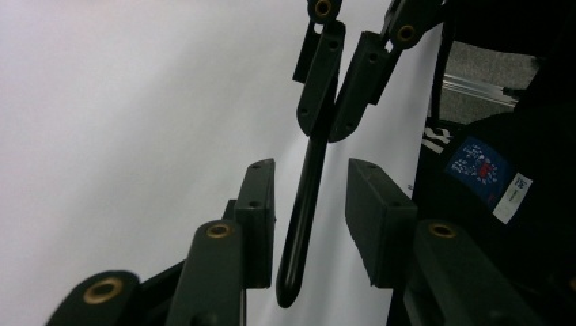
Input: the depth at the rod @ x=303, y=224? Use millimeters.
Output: 86 millimeters.
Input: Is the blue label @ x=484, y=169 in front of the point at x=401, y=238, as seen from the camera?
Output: No.
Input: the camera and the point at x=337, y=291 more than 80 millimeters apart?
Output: Yes.
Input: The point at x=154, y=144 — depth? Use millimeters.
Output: 170 millimeters.
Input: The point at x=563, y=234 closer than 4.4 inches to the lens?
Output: No.
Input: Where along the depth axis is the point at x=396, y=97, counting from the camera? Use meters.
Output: 0.203 meters.
